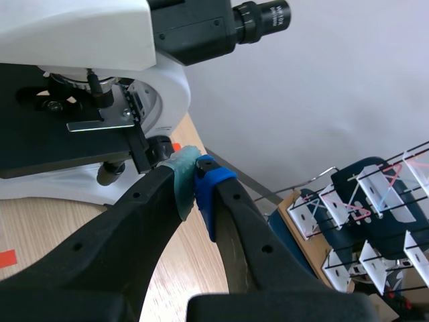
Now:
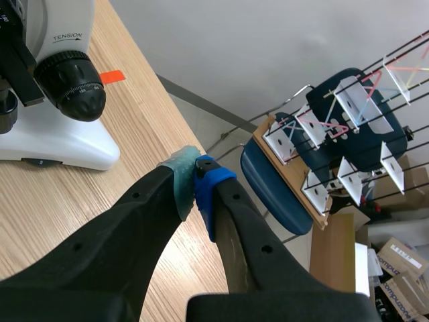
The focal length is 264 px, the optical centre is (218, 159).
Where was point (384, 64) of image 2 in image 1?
[404, 159]
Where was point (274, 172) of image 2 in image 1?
[295, 246]
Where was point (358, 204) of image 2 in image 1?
[381, 293]
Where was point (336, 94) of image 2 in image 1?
[358, 179]
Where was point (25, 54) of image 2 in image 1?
[144, 140]
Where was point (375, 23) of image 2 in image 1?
[396, 120]
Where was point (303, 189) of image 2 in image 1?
[324, 268]
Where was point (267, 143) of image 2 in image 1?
[290, 217]
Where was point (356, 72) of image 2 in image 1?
[379, 161]
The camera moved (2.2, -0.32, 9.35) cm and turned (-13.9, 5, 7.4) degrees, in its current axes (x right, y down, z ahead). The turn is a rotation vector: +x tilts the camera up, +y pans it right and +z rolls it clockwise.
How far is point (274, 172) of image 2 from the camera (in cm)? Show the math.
In image 1: (295, 246)
Lens distortion: small
With the camera's turn undone = (295, 246) rotated by (13.9, -5, -7.4) degrees = (274, 170)
Disparity in y = 170 − 172 = -2 px, too small to triangulate
Estimated depth ≈ 108.2 cm
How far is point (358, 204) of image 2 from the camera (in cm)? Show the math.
In image 1: (381, 293)
Lens distortion: small
With the camera's turn undone = (381, 293) rotated by (13.9, -5, -7.4) degrees = (350, 198)
Disparity in x = 350 − 358 = -8 px, too small to triangulate
Estimated depth ≈ 101.6 cm
